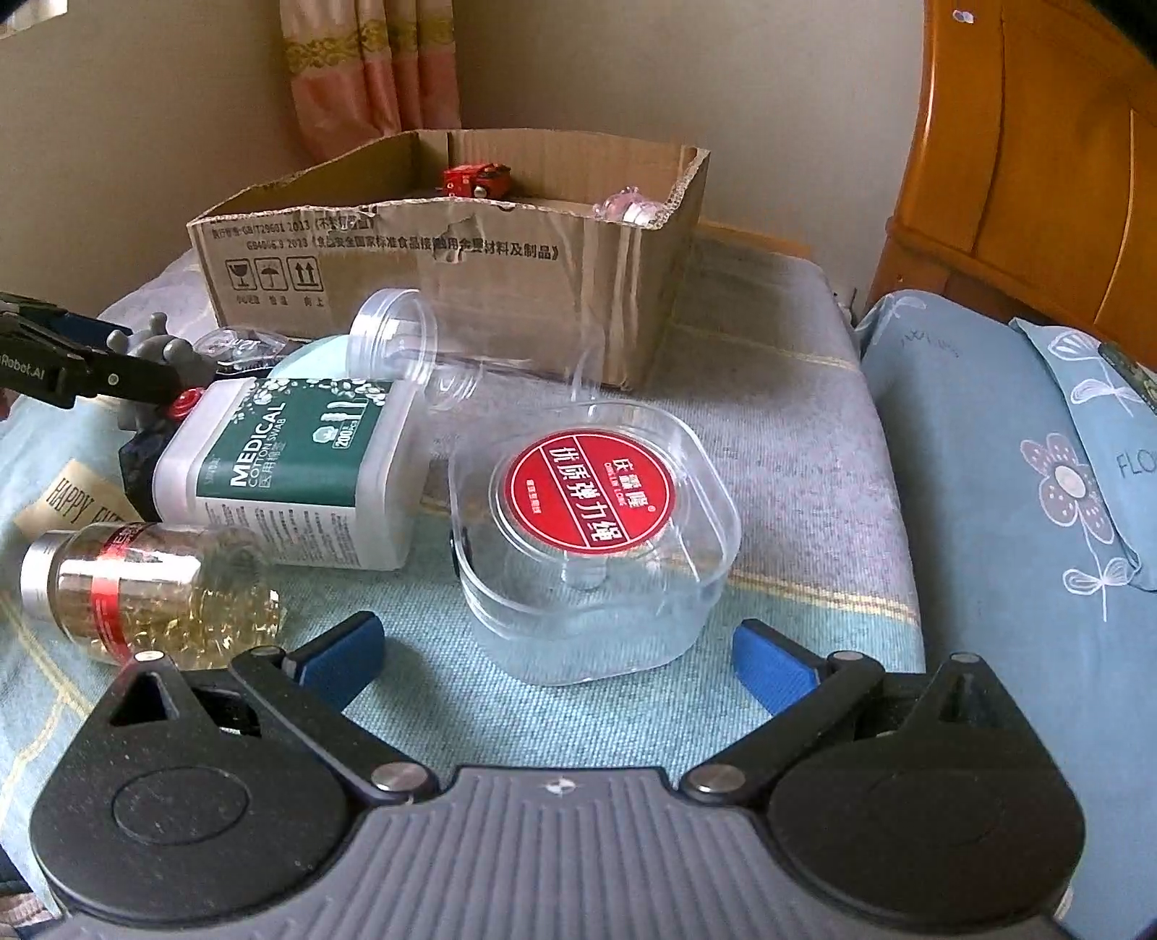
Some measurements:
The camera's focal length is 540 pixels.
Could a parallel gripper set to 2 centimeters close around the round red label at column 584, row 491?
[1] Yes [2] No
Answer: [2]
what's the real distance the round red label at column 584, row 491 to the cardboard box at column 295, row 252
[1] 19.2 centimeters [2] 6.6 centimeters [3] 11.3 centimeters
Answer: [1]
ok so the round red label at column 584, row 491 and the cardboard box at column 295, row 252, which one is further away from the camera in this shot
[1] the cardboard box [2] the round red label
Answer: [1]
